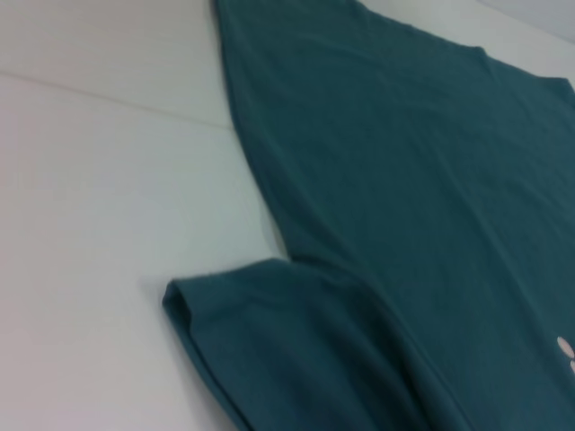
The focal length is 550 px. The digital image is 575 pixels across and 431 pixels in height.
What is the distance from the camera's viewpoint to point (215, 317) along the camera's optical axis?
232 millimetres

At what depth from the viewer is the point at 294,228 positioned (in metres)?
0.298

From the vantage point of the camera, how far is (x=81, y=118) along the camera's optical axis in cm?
29.5

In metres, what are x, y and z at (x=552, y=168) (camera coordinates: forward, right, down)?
(0.531, 0.259, -0.049)

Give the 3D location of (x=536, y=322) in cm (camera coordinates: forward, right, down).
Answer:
(32.7, 15.1, 6.1)

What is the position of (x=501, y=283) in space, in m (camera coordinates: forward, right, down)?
(0.343, 0.137, 0.040)

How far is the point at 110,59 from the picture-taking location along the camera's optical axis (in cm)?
34.9

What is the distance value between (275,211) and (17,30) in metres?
0.189

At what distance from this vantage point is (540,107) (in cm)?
66.2

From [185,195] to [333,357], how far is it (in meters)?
0.113

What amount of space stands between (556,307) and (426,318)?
11.6cm

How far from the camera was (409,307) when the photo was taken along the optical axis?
11.36 inches

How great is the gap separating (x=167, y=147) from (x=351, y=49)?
29.0 cm

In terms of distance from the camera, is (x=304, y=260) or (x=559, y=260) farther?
(x=559, y=260)

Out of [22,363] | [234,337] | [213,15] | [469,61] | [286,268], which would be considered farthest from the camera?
[469,61]

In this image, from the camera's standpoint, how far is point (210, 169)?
12.22 inches

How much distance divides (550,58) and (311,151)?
697mm

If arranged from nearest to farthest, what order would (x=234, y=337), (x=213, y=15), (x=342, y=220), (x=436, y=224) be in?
(x=234, y=337) → (x=342, y=220) → (x=436, y=224) → (x=213, y=15)

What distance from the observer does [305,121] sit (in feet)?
1.287

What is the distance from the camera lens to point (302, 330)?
0.802 feet

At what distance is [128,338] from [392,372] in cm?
11.5

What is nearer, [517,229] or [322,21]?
[517,229]

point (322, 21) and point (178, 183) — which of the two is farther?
point (322, 21)
